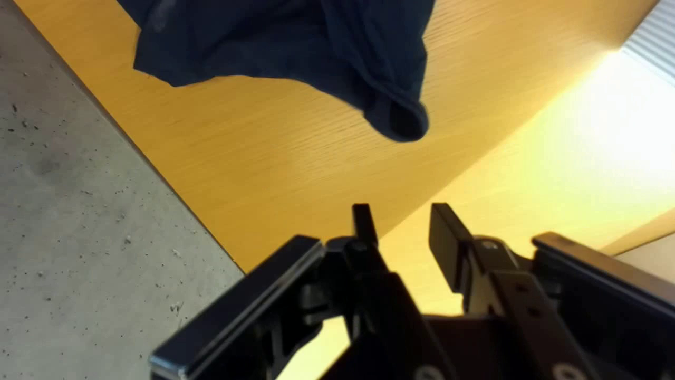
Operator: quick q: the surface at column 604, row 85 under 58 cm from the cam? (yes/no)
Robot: yes
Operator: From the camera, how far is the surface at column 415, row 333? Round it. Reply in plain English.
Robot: The depth is 8 cm.
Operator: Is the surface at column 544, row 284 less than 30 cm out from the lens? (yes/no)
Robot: yes
